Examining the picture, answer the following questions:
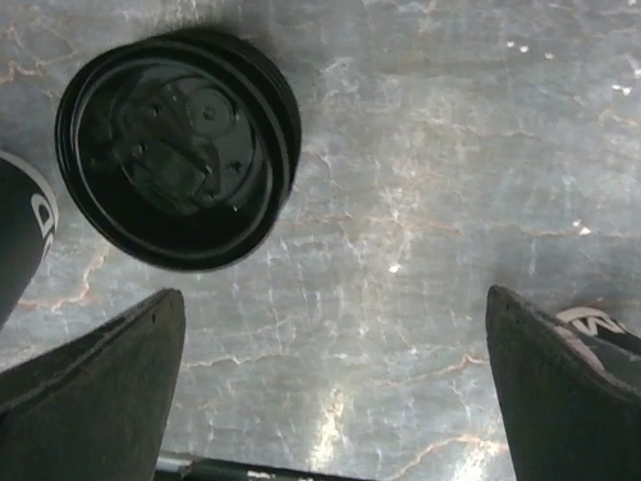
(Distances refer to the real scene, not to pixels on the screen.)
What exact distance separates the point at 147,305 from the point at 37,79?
18.2 cm

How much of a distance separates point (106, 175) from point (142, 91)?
3.9 cm

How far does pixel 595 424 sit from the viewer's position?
81 mm

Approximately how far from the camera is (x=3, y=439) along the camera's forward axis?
68 mm

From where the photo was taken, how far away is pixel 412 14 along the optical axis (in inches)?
10.03

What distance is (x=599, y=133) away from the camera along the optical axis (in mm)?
284

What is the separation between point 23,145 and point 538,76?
0.836ft

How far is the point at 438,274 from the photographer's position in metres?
0.315

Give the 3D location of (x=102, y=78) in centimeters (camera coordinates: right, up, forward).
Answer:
(-7.7, 5.8, 19.8)

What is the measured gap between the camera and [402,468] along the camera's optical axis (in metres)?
0.378

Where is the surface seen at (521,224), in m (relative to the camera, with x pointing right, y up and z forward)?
(0.112, 0.009, 0.304)

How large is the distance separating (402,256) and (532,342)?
0.664ft

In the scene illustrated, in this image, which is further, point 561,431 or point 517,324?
point 517,324

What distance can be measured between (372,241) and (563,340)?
8.03 inches

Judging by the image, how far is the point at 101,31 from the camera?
25.1cm

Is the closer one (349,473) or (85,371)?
(85,371)

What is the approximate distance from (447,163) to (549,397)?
7.92 inches

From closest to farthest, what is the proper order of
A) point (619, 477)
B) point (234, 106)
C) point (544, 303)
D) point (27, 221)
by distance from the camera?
point (619, 477)
point (234, 106)
point (27, 221)
point (544, 303)

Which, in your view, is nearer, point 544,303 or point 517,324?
point 517,324

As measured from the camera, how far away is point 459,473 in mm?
384

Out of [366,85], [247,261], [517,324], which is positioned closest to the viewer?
[517,324]

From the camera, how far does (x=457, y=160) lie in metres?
0.286

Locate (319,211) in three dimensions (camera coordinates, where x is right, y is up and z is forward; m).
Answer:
(0.000, 0.015, 0.295)
